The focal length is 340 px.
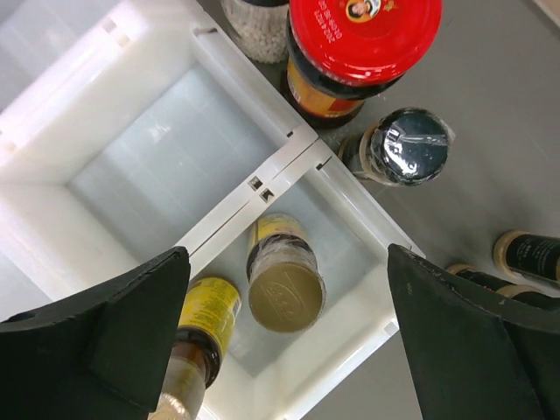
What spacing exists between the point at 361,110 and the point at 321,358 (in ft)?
0.630

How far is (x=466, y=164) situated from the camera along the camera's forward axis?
0.286 m

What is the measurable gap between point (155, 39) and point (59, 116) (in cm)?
7.3

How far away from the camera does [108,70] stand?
0.198 metres

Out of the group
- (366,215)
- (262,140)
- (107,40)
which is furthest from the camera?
(262,140)

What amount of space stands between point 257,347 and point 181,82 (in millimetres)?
224

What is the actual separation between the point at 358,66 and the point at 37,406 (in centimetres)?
14.9

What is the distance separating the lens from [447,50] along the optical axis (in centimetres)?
28.0

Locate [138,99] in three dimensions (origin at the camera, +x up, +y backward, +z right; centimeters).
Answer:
(8.1, -24.8, -10.6)

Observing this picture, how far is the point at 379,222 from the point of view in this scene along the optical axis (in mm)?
244

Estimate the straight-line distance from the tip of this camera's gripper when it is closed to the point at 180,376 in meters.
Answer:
0.065

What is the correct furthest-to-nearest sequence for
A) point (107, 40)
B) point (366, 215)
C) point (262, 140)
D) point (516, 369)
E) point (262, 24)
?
point (262, 140), point (366, 215), point (262, 24), point (107, 40), point (516, 369)

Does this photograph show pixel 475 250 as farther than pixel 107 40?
Yes

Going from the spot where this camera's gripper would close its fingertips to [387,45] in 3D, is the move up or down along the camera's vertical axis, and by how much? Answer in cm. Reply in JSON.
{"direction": "up", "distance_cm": 8.9}

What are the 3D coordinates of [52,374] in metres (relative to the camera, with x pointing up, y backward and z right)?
(-0.031, -0.065, -0.044)

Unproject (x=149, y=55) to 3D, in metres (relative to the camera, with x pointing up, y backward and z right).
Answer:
(0.098, -0.215, -0.086)

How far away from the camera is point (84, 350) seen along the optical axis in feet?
0.245

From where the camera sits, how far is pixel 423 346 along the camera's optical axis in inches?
4.29

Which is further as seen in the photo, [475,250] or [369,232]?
[475,250]

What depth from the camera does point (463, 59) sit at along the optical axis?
0.921 ft

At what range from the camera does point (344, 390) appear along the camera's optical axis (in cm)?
29.3

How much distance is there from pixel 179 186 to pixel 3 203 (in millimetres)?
112

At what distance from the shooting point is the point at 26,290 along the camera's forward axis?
27.3 cm

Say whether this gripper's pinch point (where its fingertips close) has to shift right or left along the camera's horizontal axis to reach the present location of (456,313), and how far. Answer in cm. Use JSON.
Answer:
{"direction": "right", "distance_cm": 4.3}

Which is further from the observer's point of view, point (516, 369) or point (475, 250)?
point (475, 250)

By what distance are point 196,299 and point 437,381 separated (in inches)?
6.04

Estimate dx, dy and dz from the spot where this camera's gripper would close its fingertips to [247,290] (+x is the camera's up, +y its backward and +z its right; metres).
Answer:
(-0.046, -0.131, -0.031)
